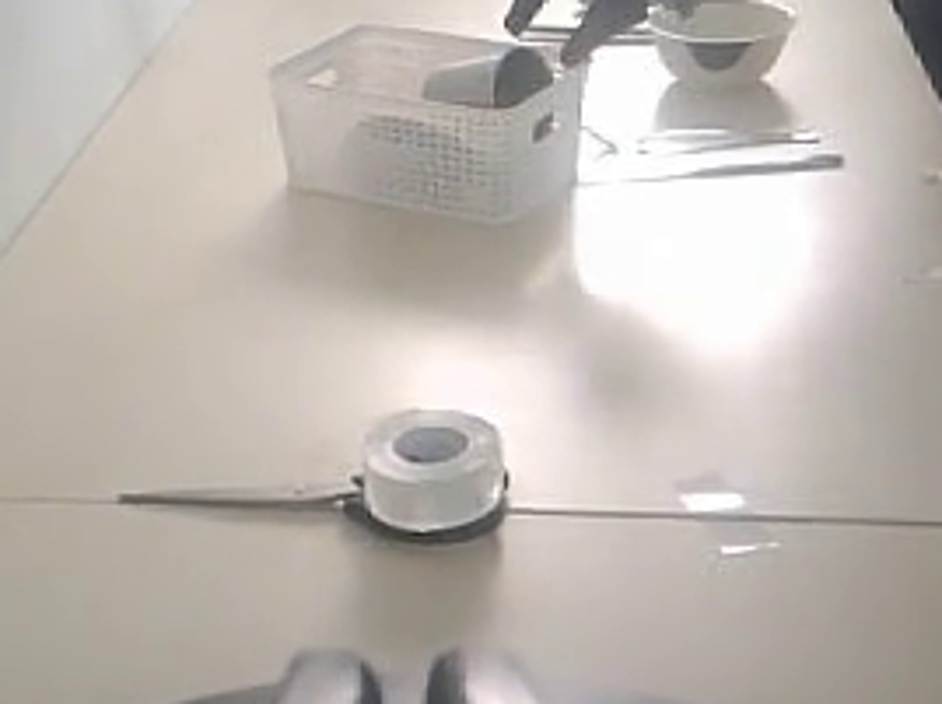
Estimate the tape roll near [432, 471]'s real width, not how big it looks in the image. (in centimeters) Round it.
Approx. 7 cm
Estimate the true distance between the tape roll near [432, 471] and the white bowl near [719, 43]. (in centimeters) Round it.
Approx. 60 cm
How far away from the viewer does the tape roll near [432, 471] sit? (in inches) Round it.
Approx. 31 in
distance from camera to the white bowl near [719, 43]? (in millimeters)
Approx. 1269 mm
